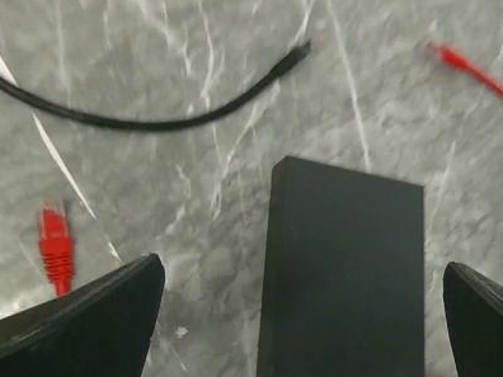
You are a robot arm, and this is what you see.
[request] Lateral shift needed to align the end effector with the black box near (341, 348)? I need it in millimeters. Tell me briefly.
[reply] Looks like 17 mm to the right.
[request] Depth estimate for the black box, please. I need it in millimeters. Tell me briefly.
[reply] Looks like 280 mm.
[request] How much left-right adjustment before the fingers are lined up with the red plug near (56, 246)? I need it in millimeters. Tell me briefly.
[reply] Close to 125 mm to the left.
[request] how much further does the gripper need to advance to be level with the red plug near (56, 246)
I need it in millimeters. Tell me briefly.
[reply] About 58 mm, forward only.
